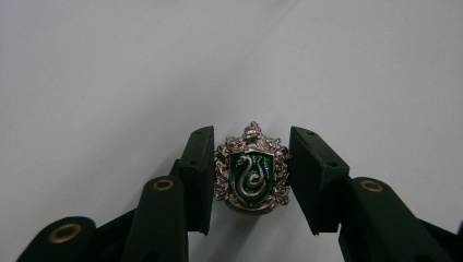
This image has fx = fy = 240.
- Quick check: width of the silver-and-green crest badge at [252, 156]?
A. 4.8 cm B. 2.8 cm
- B. 2.8 cm
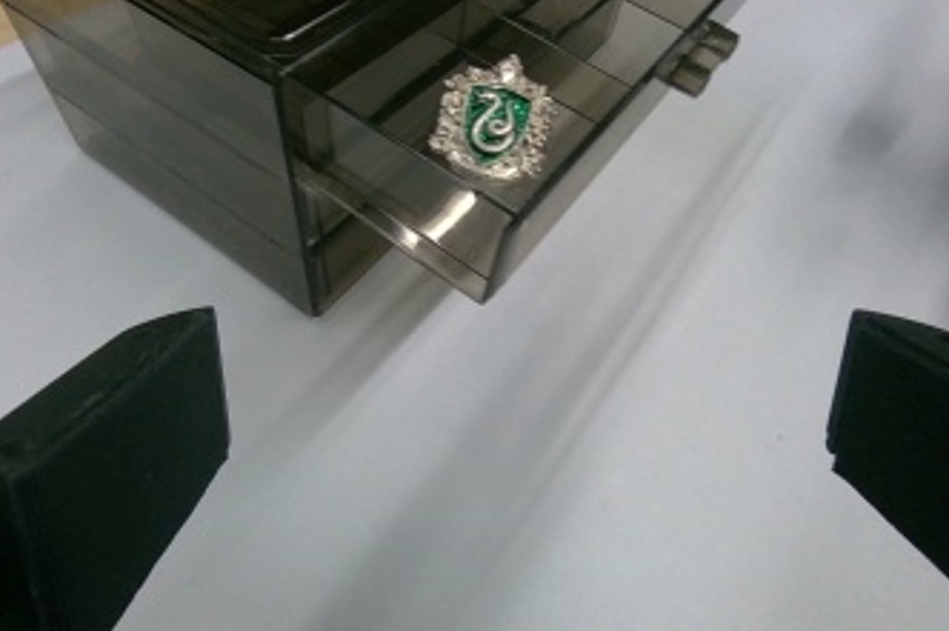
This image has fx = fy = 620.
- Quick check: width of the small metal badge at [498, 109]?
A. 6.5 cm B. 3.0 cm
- B. 3.0 cm
